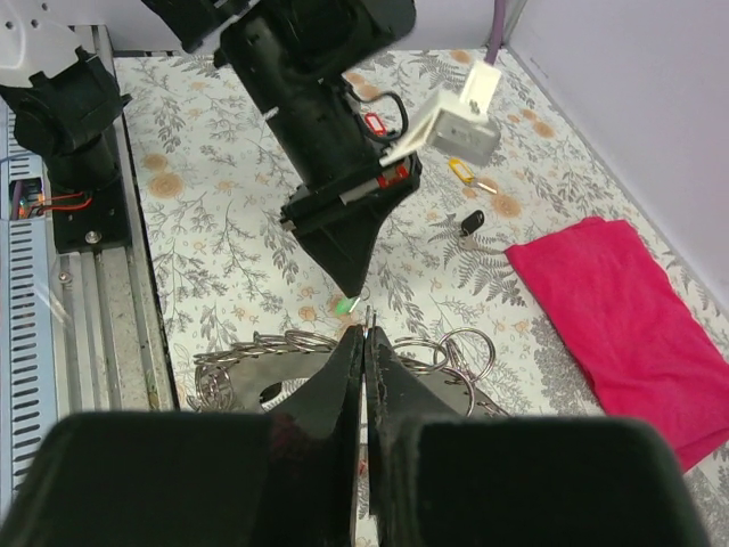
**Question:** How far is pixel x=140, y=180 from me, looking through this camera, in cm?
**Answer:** 52.4cm.

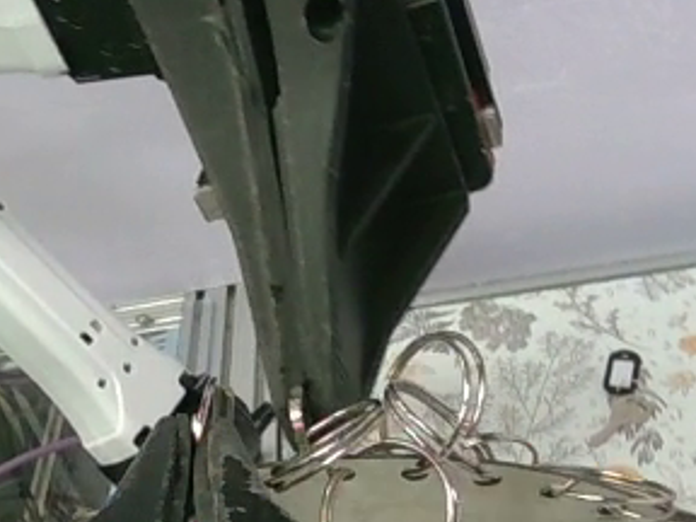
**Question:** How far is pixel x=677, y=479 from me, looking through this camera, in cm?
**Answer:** 64.1cm.

